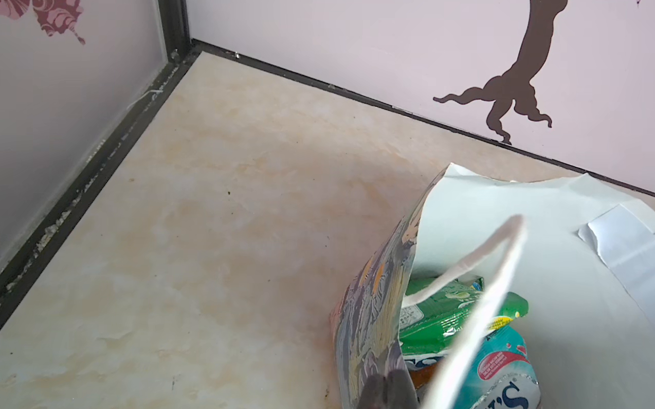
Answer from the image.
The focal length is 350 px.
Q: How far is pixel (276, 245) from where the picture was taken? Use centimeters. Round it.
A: Estimated at 44 centimeters.
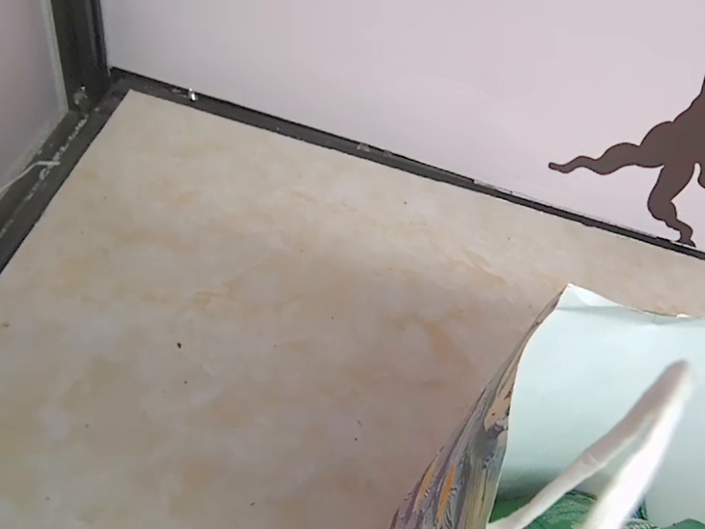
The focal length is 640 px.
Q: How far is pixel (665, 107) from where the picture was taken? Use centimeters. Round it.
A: Estimated at 61 centimeters.
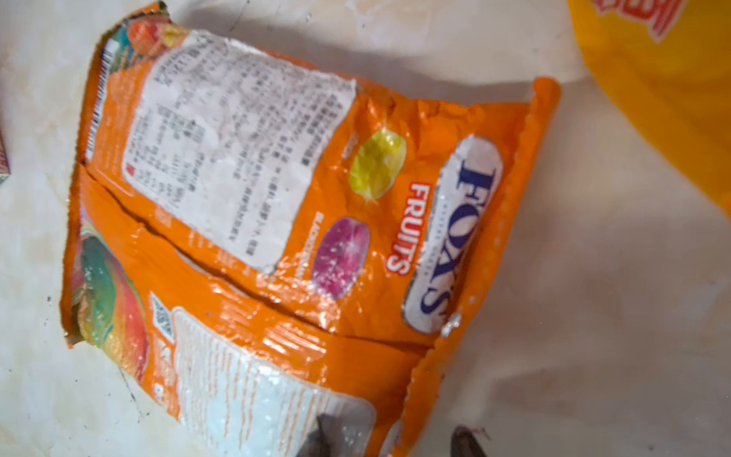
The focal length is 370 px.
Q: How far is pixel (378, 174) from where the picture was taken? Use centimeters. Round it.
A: Estimated at 8 centimeters.
